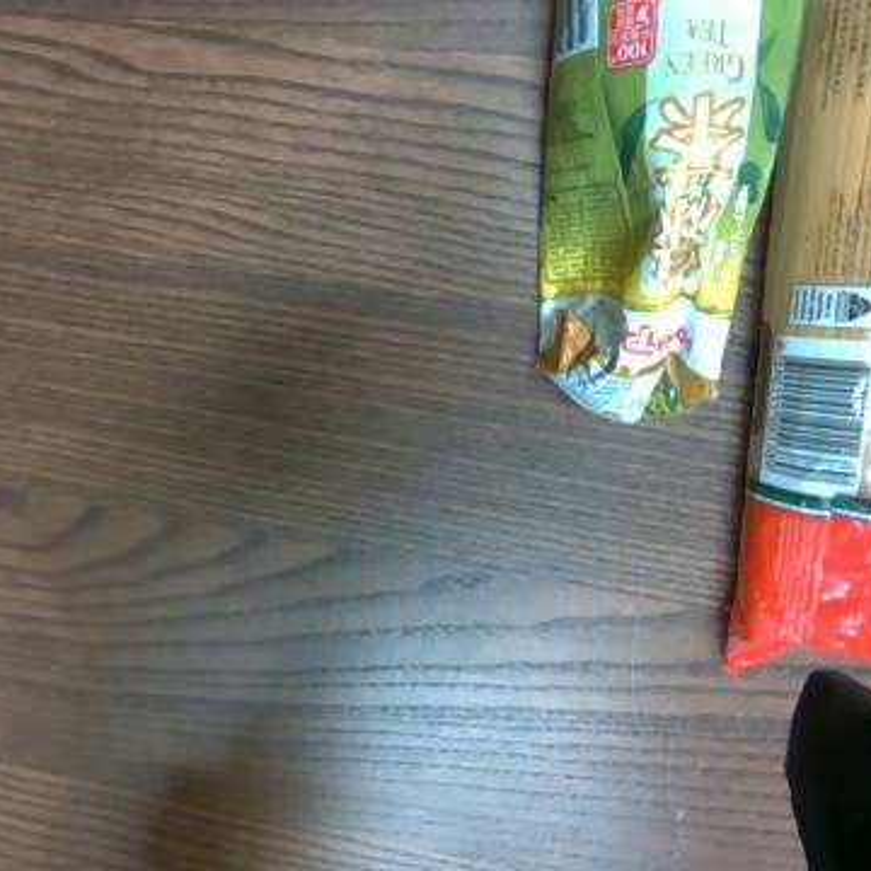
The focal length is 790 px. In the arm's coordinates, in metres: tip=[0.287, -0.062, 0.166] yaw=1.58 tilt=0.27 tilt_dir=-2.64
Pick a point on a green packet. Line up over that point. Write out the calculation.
Green packet: at (676, 68)
Where the gripper would land: (429, 426)
Offset right in the picture: about 0.059 m
Offset up in the picture: about 0.099 m
Picture right, in the arm's axes = (cos(yaw), sin(yaw)) = (cos(1.58), sin(1.58)) = (-0.009, 1.000)
Picture up, in the arm's axes = (-sin(yaw), cos(yaw)) = (-1.000, -0.009)
Move = offset right * picture right + offset up * picture up = 0.059 * (-0.009, 1.000) + 0.099 * (-1.000, -0.009) = (-0.100, 0.058) m
New position = tip + move = (0.287, -0.062) + (-0.100, 0.058) = (0.187, -0.004) m
Distance to move = sqrt((-0.100)^2 + 0.058^2) = 0.116 m
Lined up already (within 0.02 m)? 0.116 >= 0.02, so no
